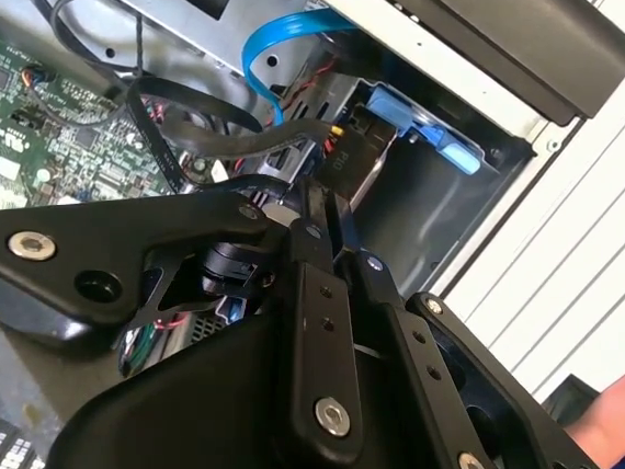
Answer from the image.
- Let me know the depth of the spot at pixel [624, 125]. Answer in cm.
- Its depth is about 32.6 cm.
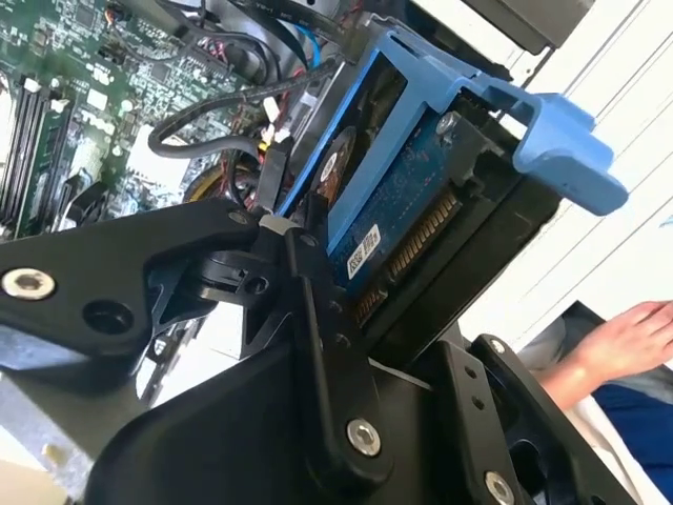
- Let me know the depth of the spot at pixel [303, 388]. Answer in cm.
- Its depth is about 7.4 cm.
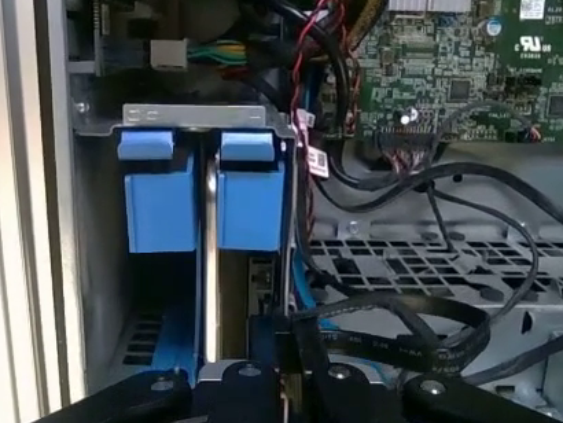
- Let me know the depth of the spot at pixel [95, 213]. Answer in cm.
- Its depth is about 18.1 cm.
